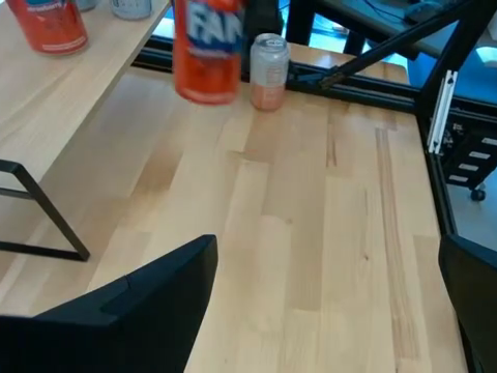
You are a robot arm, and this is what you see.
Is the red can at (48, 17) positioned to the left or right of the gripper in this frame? left
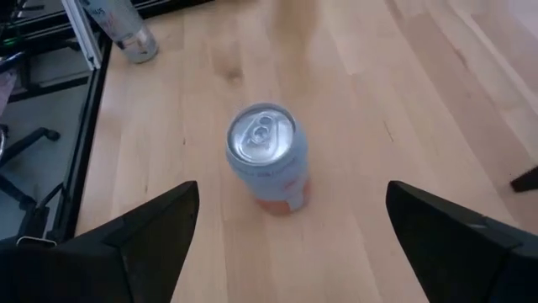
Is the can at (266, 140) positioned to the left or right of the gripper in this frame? left
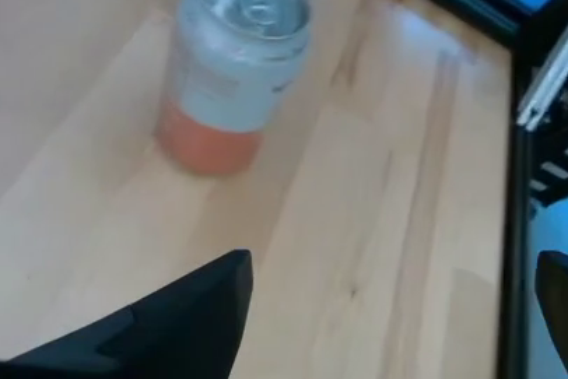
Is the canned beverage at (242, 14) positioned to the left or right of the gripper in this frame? left
